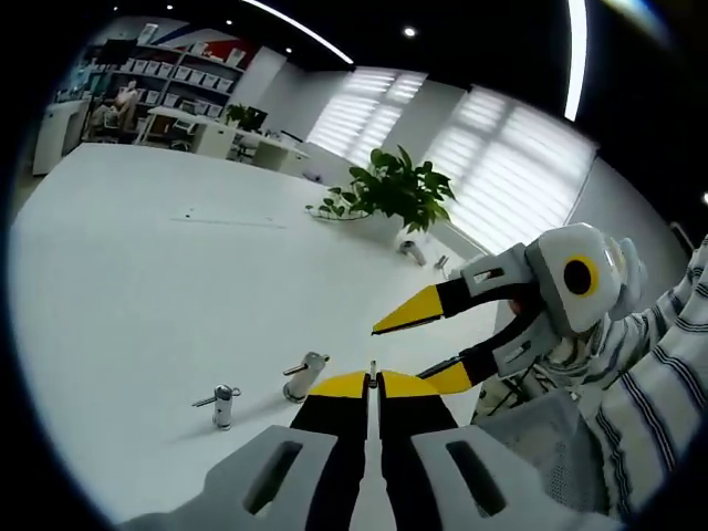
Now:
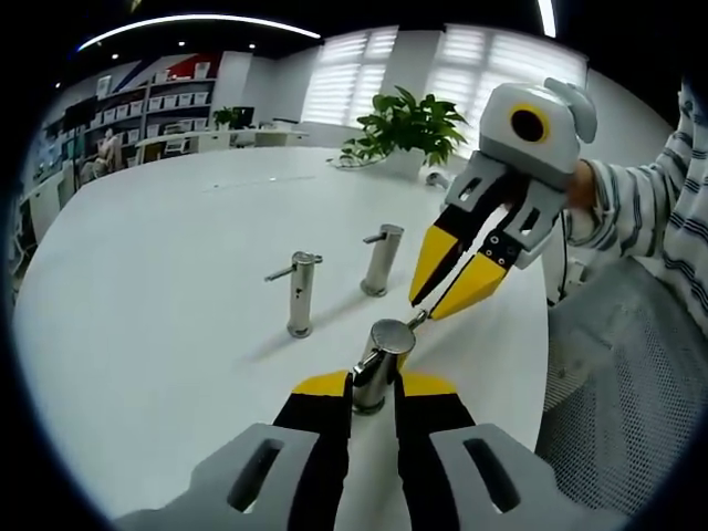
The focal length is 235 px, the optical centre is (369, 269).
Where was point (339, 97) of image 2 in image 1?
[349, 129]
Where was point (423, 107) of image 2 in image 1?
[417, 173]
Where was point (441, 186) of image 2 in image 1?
[414, 257]
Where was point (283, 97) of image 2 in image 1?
[298, 112]
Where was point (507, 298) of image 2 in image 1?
hidden
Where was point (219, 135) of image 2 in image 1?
[226, 131]
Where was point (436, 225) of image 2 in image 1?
moved
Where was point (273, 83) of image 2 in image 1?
[294, 95]
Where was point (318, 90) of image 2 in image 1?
[332, 115]
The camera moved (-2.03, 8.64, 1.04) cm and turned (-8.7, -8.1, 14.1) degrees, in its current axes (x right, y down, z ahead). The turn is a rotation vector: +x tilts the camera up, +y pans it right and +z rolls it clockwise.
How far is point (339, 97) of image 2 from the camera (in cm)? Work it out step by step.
Match in image 1: (349, 129)
Lens distortion: too large to triangulate
Estimated depth ≈ 277.7 cm
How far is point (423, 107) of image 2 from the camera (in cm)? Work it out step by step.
Match in image 1: (417, 173)
Lens distortion: too large to triangulate
Estimated depth ≈ 70.7 cm
